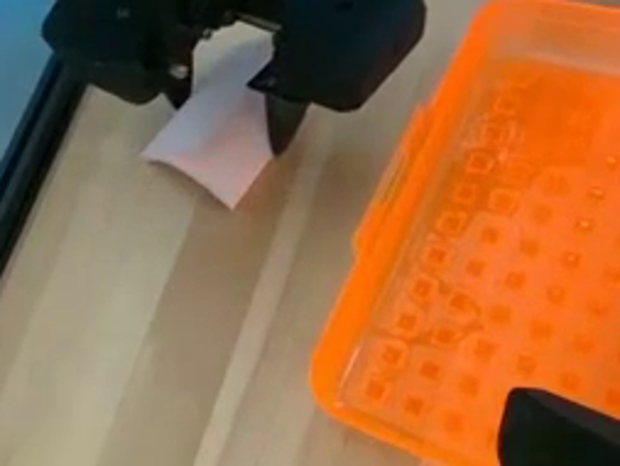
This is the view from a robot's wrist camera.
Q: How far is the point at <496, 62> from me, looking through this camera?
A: 414 mm, roughly.
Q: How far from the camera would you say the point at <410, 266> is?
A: It's roughly 380 mm from the lens.
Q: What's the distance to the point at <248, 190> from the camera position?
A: That's 420 mm.
